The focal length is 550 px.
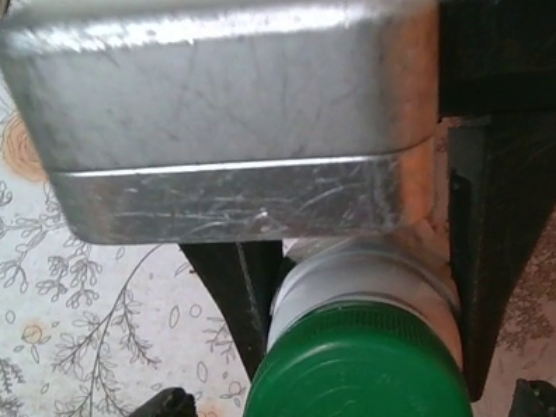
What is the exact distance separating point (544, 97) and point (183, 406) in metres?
0.085

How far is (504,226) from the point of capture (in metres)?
0.109

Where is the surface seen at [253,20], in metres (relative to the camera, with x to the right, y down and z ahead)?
(-0.002, -0.016, 0.046)

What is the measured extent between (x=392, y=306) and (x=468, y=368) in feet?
0.146

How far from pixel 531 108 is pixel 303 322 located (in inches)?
2.32

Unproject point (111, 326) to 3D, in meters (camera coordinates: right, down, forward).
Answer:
(-0.084, 0.060, 0.288)

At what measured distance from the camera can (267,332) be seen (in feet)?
0.447

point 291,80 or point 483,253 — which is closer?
point 291,80

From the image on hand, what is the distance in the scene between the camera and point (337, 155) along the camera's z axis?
0.165ft

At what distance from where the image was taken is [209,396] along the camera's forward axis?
0.286 metres

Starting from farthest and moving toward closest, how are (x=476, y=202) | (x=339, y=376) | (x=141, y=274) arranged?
(x=141, y=274) > (x=476, y=202) > (x=339, y=376)

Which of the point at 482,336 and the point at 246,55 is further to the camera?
the point at 482,336

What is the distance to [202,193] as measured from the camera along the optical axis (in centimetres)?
5.5

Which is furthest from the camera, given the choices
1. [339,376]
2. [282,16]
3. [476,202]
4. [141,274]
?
[141,274]

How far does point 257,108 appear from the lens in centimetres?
4.9

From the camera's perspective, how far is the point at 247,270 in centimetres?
12.6

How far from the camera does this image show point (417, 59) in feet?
0.154

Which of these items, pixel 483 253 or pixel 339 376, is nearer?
pixel 339 376

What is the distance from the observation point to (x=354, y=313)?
0.094 meters

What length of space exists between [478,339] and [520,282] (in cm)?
19.1

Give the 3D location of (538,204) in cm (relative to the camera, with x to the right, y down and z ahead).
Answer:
(5.3, -0.1, 10.6)

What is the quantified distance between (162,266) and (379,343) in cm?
21.8

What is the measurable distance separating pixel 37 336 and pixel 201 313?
8.2 centimetres
